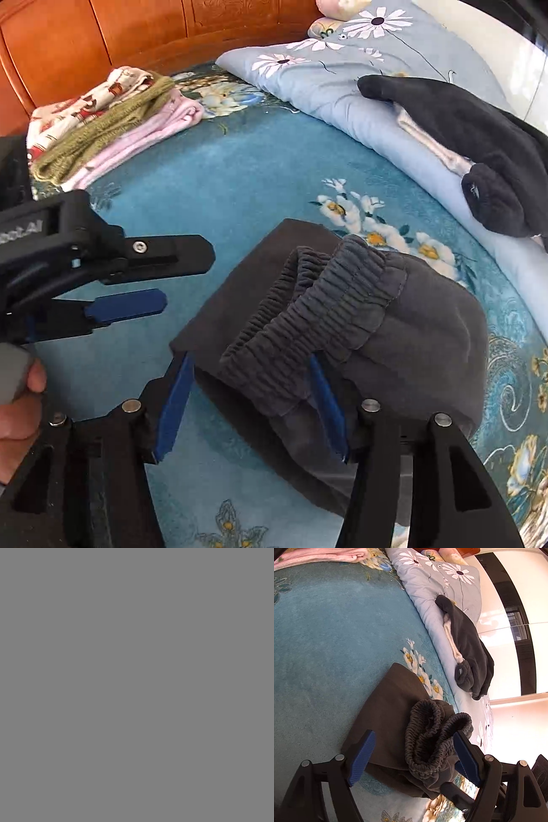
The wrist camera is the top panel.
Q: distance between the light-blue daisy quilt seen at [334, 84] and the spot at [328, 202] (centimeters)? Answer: 29.5cm
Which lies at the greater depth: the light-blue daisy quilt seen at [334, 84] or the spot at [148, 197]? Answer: The light-blue daisy quilt seen at [334, 84]
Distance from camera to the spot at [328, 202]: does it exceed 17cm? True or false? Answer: True
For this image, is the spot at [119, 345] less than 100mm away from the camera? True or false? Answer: False
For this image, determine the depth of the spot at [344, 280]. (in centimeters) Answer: 14.2cm
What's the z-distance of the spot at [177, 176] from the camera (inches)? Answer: 13.9in
